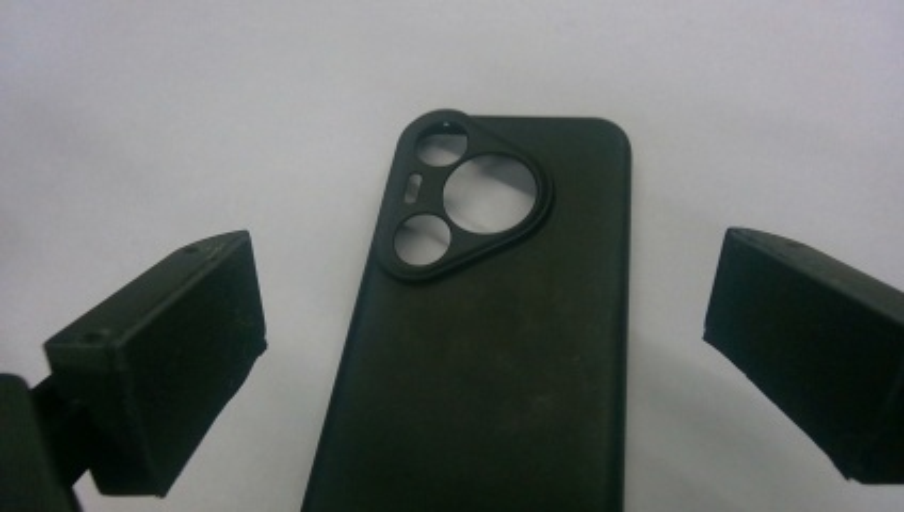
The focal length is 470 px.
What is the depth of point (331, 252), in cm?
15.6
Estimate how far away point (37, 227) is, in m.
0.187
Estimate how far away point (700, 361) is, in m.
0.122
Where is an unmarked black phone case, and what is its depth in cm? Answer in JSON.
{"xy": [476, 423], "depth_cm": 11.6}
